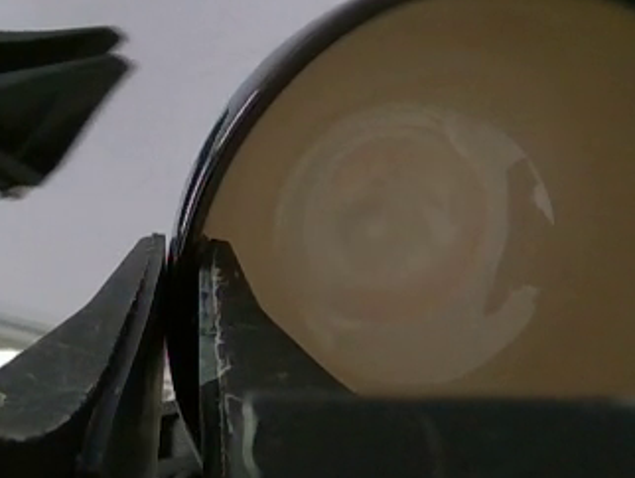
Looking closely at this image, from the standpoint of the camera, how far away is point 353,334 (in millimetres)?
185

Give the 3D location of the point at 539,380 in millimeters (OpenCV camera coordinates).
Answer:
(51, 32, 192)

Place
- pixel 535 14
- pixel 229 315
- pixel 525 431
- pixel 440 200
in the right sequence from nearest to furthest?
pixel 525 431
pixel 229 315
pixel 535 14
pixel 440 200

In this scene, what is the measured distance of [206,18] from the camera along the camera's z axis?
67.5cm

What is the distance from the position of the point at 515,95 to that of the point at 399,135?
2.7cm

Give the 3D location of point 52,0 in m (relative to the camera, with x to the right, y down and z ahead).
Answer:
(-0.232, -0.208, 0.642)

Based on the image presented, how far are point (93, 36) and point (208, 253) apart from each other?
332mm

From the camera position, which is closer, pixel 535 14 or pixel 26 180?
pixel 535 14

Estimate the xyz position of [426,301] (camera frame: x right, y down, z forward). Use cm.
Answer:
(2.5, 1.4, 19.2)

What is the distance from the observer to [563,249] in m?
0.192

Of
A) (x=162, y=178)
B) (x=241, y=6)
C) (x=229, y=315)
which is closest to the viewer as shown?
(x=229, y=315)

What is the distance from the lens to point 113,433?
0.068m

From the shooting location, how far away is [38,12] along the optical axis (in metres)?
0.648

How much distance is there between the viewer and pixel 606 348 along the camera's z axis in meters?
0.189

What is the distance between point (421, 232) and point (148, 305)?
0.308 ft

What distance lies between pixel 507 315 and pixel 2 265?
792 mm

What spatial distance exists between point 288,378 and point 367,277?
10.3 cm

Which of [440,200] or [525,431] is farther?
[440,200]

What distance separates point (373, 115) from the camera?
0.172 metres

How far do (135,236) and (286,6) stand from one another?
32.7cm

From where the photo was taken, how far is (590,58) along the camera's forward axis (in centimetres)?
16.6

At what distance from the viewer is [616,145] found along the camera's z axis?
180 mm

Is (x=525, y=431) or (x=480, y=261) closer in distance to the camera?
(x=525, y=431)
